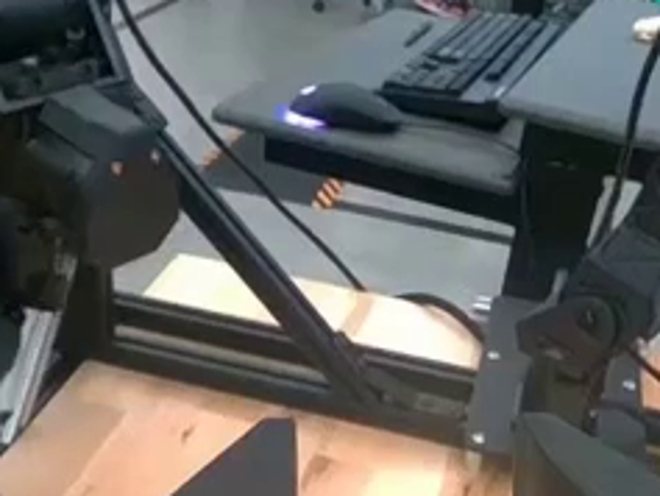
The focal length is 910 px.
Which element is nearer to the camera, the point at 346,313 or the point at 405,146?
the point at 346,313

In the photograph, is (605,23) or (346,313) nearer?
(346,313)

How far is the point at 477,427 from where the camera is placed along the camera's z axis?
63.3 cm

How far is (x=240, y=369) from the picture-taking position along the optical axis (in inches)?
27.32

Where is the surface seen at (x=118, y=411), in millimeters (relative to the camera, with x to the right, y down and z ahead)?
(-155, 120, 656)

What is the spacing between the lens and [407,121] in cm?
104.3

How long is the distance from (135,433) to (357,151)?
1.482 feet

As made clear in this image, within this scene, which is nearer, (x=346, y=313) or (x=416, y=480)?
(x=416, y=480)

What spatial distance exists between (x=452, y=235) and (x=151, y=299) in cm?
208.4

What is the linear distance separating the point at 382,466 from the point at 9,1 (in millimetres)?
393

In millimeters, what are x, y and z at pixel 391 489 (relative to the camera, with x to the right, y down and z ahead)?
(42, 164, 606)

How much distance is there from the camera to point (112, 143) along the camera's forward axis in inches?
15.35

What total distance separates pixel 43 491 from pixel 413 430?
261mm

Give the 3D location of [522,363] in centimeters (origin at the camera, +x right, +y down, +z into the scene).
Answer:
(14.9, 9.0, 69.8)

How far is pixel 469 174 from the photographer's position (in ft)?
3.101

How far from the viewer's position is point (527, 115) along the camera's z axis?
0.882m

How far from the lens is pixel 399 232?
9.050 feet

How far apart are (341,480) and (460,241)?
2.172m

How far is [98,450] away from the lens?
61.5cm

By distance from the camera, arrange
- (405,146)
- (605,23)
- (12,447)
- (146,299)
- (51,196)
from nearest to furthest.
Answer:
(51,196), (12,447), (146,299), (405,146), (605,23)

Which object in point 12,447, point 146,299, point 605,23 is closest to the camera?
point 12,447

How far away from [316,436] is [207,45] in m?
3.610

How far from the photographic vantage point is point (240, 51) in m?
4.020
